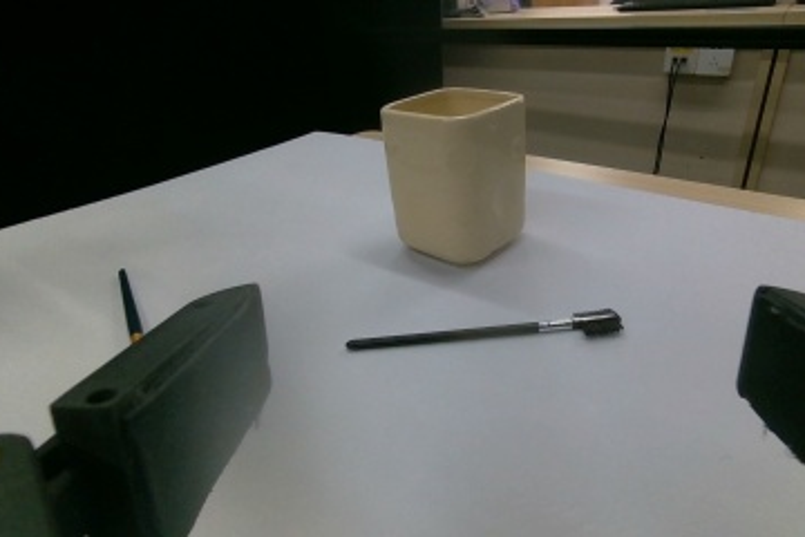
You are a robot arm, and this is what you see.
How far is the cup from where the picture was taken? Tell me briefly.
The range from the camera to the cup is 29.9 centimetres.
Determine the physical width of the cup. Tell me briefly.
The cup is roughly 9.7 centimetres across.
